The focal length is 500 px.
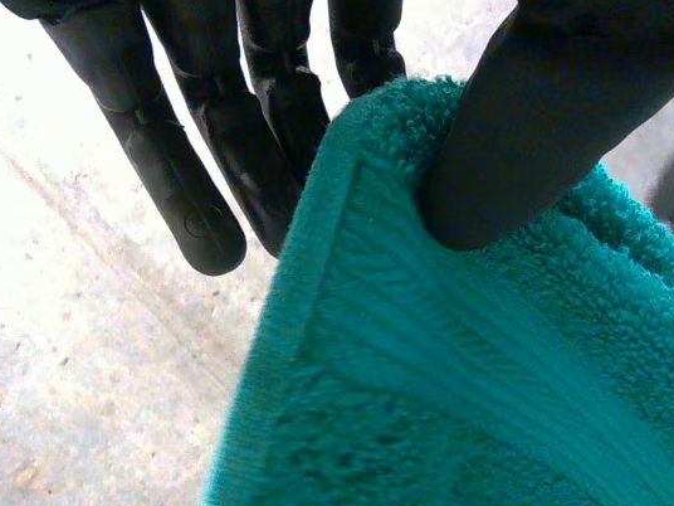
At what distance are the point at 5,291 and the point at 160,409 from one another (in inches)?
10.12

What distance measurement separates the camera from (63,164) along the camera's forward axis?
0.73 meters

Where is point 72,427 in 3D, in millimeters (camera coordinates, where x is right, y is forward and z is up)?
(-343, 638, -226)

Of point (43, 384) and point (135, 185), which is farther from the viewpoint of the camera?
point (135, 185)

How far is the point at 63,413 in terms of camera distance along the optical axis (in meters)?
0.64

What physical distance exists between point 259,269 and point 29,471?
400 mm

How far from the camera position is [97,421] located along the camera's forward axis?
64.9 cm

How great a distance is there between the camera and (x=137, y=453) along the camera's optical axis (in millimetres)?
654

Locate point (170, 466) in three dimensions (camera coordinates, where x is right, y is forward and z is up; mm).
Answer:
(-226, 663, -289)

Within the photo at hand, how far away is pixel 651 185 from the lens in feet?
4.02

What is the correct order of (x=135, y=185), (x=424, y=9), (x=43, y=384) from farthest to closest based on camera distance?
(x=424, y=9)
(x=135, y=185)
(x=43, y=384)

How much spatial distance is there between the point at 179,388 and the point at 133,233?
0.24m

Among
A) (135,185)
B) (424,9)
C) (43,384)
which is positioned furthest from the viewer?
(424,9)

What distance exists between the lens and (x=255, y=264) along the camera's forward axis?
0.79 meters

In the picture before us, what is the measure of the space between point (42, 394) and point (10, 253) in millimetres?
196

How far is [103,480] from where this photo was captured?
0.63 meters

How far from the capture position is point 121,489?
0.64m

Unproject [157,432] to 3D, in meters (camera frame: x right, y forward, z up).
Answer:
(-0.245, 0.671, -0.245)

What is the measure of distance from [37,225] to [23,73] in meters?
0.24

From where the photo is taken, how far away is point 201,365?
28.25 inches

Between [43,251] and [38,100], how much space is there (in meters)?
0.24
